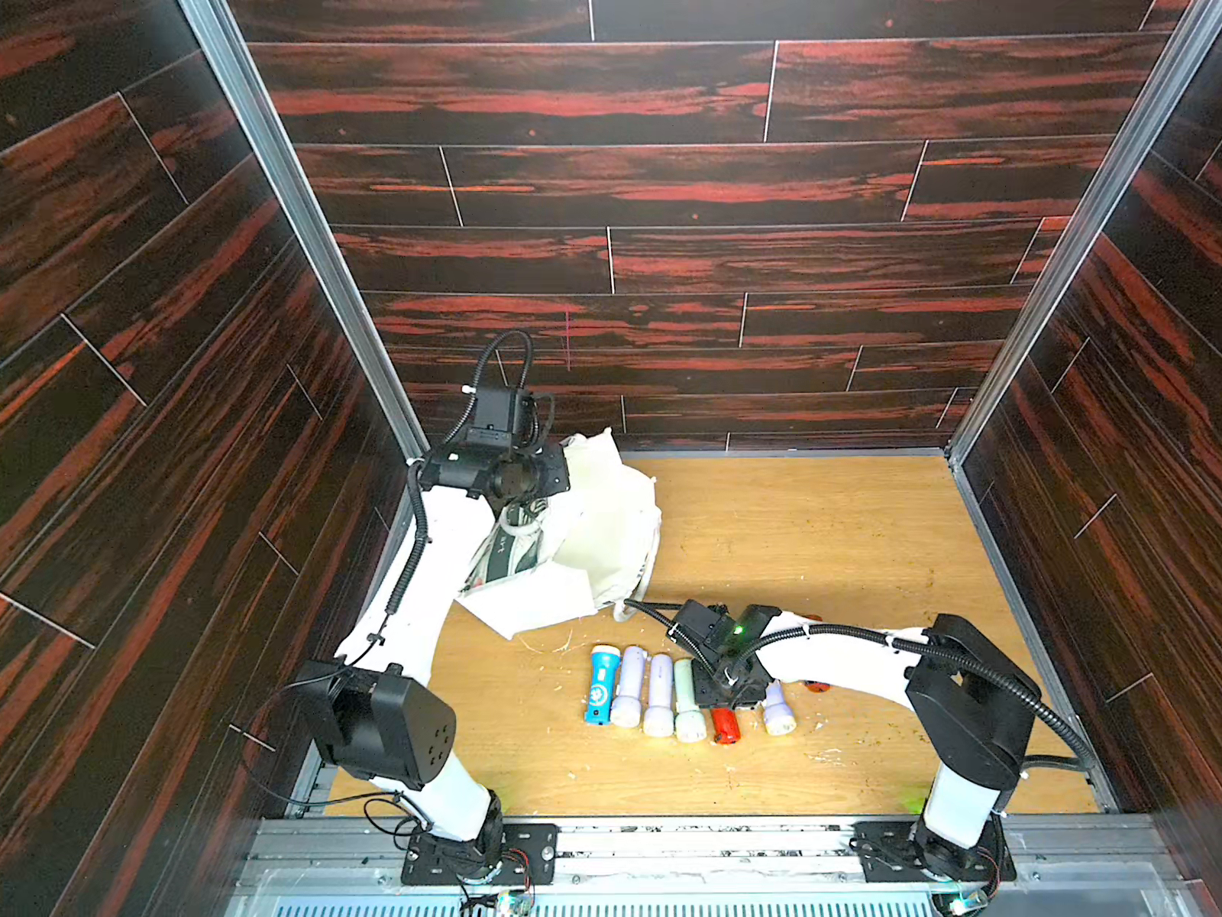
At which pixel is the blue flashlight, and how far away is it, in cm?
(604, 666), 88.4 cm
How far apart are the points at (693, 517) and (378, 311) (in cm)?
68.0
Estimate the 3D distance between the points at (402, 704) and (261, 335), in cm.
63.8
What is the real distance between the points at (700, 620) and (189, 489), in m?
0.627
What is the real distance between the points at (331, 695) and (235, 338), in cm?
55.0
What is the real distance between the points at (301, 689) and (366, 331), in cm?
76.4
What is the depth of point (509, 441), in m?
0.598
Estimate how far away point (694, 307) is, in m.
0.955
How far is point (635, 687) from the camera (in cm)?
86.6
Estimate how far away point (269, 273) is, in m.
0.789
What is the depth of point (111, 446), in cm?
56.4
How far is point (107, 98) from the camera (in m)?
0.565
